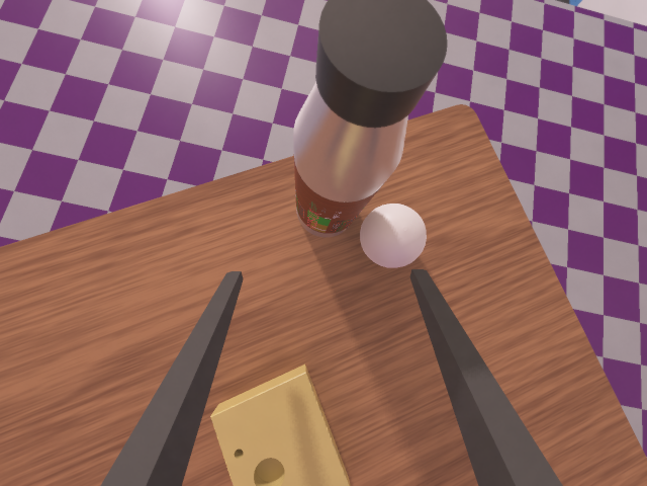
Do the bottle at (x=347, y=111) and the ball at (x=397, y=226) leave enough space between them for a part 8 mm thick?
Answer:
No
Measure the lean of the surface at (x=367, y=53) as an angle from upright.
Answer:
Roughly 90°
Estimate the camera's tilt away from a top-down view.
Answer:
Roughly 11°
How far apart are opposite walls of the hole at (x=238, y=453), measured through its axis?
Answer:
Roughly 5 mm
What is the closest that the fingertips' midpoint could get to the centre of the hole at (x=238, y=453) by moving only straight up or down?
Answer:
Roughly 111 mm
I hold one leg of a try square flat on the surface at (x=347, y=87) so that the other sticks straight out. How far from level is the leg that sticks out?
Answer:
Roughly 0°
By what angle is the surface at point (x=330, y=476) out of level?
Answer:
Roughly 0°
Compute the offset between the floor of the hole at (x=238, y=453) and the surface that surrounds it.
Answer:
Roughly 5 mm
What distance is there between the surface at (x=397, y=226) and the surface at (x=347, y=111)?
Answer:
Roughly 97 mm
